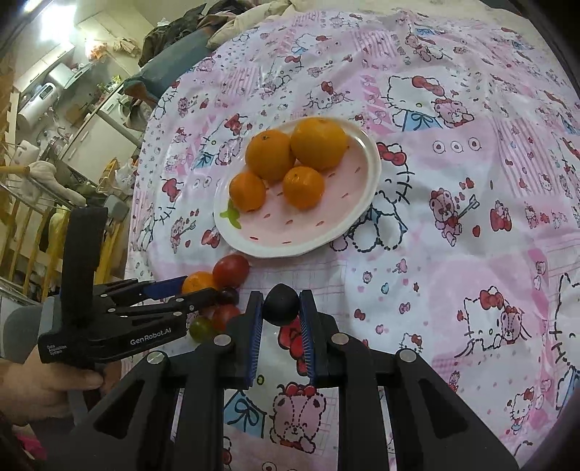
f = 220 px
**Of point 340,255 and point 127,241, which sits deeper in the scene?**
Between point 340,255 and point 127,241, the more distant from the lens is point 127,241.

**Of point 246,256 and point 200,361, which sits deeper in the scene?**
Between point 246,256 and point 200,361, the more distant from the lens is point 246,256.

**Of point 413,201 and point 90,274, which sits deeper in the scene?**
Between point 413,201 and point 90,274, the more distant from the lens is point 413,201.

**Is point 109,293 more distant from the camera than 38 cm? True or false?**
False.

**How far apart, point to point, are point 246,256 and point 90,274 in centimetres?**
Point 246,256 and point 90,274 sit about 16.0 cm from each other.

